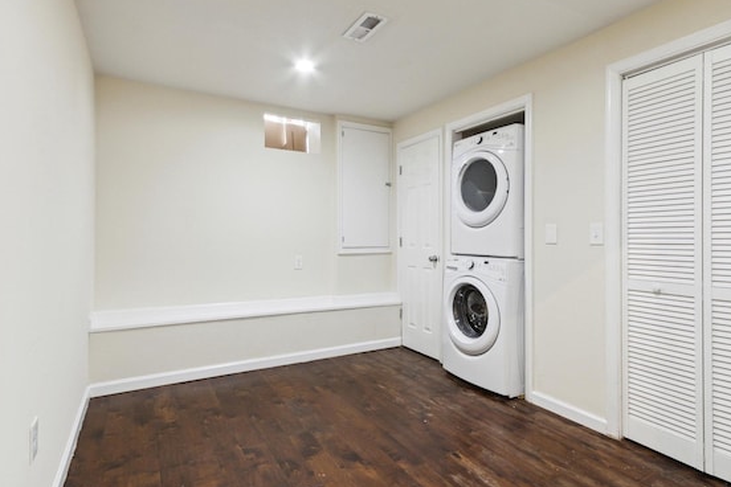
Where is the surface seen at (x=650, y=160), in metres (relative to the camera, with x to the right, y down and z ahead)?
(1.50, -0.44, 2.11)

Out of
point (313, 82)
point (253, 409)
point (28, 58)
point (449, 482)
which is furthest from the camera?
point (313, 82)

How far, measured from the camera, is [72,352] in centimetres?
219

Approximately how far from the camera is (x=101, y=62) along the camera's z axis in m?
2.91

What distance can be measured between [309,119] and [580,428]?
337 cm

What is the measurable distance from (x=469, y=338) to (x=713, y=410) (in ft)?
4.82

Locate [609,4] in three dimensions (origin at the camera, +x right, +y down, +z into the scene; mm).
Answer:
(1262, -1233, 2078)

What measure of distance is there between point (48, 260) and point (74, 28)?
1331mm

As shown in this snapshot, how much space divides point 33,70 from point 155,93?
7.19 feet

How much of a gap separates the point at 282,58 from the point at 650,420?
121 inches

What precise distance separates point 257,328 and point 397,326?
1.42 m

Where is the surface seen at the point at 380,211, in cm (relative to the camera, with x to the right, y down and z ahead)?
(16, -34, 431)

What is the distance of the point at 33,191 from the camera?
4.52 feet

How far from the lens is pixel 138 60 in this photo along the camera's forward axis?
2850 mm

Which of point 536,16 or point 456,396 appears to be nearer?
point 536,16

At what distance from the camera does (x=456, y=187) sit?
10.8ft

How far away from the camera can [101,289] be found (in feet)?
10.5

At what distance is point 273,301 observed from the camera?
3.88m

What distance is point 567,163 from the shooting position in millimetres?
2501

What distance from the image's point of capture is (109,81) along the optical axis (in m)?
3.22

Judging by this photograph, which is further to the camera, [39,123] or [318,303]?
[318,303]

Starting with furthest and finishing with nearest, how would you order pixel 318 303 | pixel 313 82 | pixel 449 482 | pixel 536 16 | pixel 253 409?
pixel 318 303, pixel 313 82, pixel 253 409, pixel 536 16, pixel 449 482

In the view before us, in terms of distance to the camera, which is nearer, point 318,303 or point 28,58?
point 28,58
